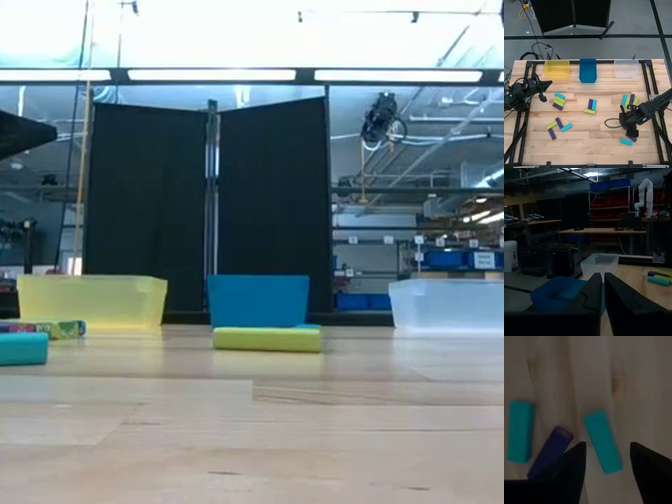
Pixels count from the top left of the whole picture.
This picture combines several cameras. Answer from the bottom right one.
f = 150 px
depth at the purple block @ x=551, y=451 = 183 mm
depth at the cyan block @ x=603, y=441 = 171 mm
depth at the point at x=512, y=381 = 180 mm
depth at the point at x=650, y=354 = 158 mm
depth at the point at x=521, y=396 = 183 mm
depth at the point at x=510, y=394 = 184 mm
